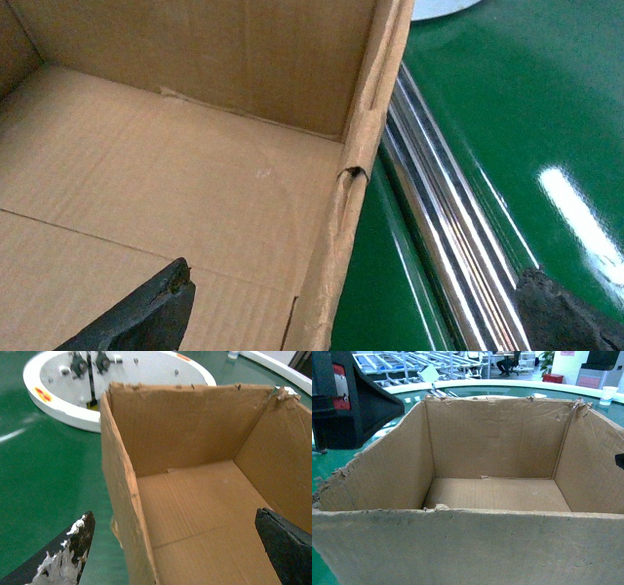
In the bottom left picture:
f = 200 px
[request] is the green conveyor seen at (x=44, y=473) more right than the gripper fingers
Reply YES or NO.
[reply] NO
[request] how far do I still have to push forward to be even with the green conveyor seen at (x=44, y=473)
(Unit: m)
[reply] about 0.262 meters
